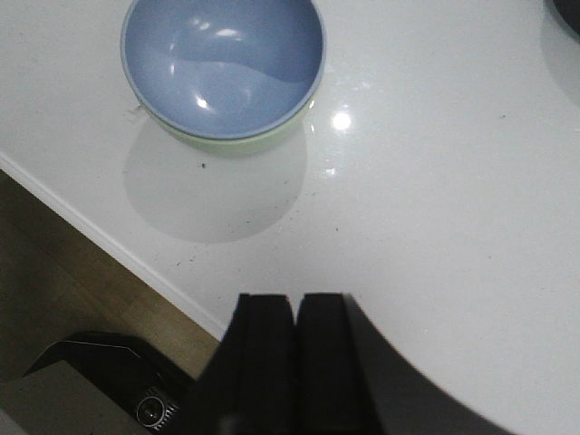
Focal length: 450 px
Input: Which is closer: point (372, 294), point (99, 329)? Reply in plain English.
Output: Pretty sure it's point (372, 294).
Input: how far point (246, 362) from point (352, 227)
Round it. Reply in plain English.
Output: Straight line: 10 inches.
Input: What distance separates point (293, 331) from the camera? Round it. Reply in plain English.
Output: 4 inches.
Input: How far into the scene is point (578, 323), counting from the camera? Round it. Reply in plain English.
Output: 12 inches, roughly.
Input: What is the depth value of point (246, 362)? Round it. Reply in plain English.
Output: That's 3 inches.
